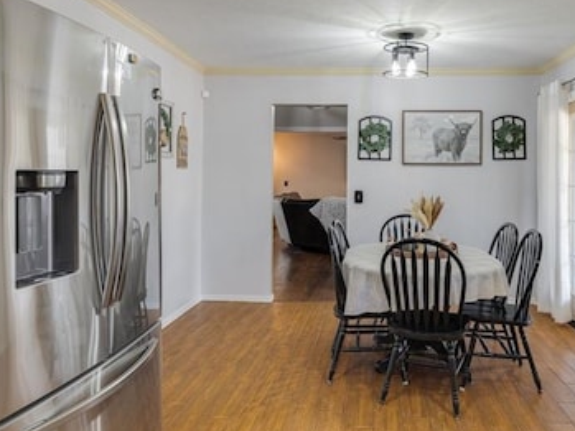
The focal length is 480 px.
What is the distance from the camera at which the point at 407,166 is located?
4875mm

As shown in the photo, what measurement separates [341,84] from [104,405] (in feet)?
12.7

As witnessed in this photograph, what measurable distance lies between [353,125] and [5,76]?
3.84 m

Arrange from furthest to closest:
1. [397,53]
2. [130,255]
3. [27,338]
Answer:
[397,53]
[130,255]
[27,338]

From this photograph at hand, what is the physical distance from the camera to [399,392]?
300 centimetres

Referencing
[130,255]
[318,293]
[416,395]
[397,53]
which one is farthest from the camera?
[318,293]

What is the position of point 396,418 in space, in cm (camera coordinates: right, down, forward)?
(61, 110, 269)

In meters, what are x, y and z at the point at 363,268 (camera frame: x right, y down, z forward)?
(0.49, 0.33, 3.06)

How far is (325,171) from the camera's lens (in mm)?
11269

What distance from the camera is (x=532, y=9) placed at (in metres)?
2.90

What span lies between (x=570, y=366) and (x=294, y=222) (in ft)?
18.4

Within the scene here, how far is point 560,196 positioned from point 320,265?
385 cm

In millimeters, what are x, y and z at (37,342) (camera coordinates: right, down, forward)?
(-698, 355, 1548)

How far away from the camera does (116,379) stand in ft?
6.14

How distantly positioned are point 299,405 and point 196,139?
304cm

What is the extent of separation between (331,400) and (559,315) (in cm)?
246

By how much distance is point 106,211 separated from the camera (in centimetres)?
177

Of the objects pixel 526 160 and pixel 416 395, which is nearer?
pixel 416 395

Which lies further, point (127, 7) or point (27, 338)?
point (127, 7)

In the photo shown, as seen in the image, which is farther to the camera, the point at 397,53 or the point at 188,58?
the point at 188,58

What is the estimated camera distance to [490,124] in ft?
15.4

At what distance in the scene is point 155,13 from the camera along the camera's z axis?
3.44 m

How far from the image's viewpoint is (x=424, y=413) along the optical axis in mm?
2724
